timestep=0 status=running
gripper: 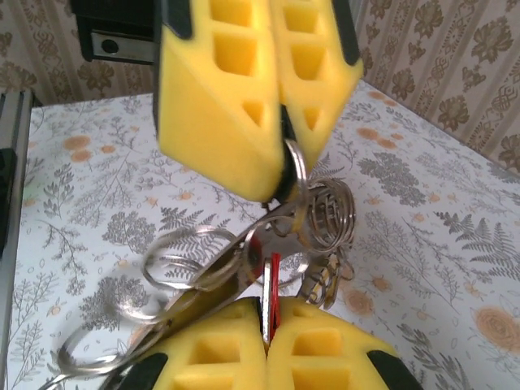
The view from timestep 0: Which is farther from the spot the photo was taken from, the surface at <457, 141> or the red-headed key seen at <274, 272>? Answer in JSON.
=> {"answer": "surface at <457, 141>"}
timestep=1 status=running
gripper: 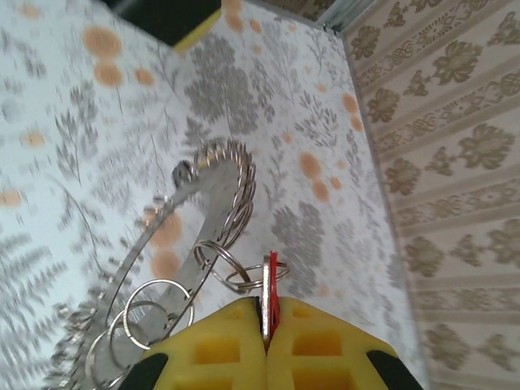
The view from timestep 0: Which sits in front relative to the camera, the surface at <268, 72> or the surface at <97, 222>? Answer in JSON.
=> {"answer": "surface at <268, 72>"}
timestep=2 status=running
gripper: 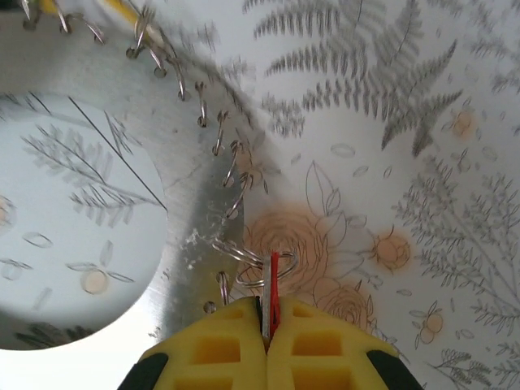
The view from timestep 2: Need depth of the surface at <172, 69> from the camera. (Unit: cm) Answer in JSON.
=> {"answer_cm": 13.4}
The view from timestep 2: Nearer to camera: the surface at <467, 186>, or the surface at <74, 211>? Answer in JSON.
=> {"answer": "surface at <74, 211>"}
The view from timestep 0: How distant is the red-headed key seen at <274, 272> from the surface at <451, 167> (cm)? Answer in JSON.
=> {"answer_cm": 54.7}
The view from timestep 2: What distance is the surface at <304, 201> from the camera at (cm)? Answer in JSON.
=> {"answer_cm": 14.6}
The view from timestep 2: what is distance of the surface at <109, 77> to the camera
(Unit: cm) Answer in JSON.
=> {"answer_cm": 12.7}
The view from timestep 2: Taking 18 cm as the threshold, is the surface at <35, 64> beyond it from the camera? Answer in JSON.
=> {"answer": false}
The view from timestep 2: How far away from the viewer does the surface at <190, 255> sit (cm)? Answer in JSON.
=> {"answer_cm": 13.2}
